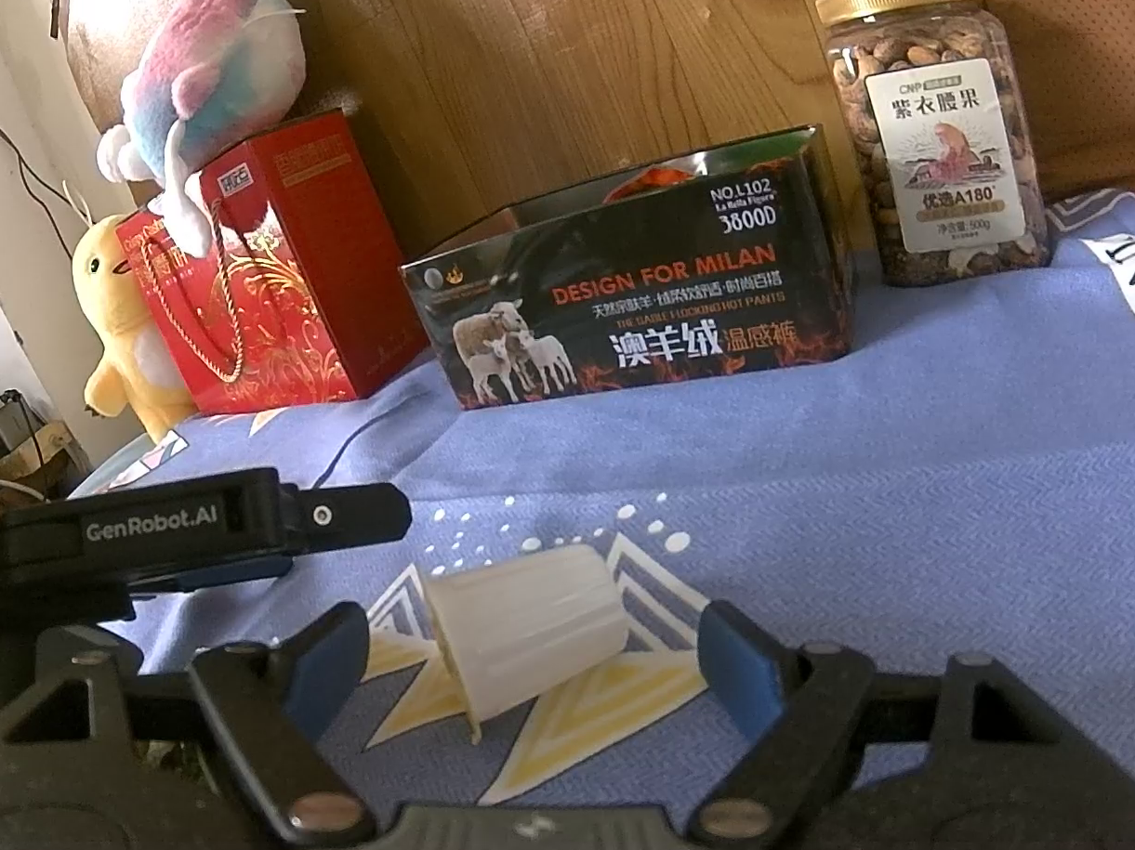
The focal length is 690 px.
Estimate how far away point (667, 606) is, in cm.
18.1
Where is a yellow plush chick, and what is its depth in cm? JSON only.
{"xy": [138, 374], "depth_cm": 56.9}
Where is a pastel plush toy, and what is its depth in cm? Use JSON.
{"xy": [220, 72], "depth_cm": 37.3}
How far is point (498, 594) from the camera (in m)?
0.14
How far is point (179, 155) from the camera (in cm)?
39.3
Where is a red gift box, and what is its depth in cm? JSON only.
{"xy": [297, 307], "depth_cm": 44.7}
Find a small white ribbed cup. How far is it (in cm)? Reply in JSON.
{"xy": [520, 626], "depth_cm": 13.8}
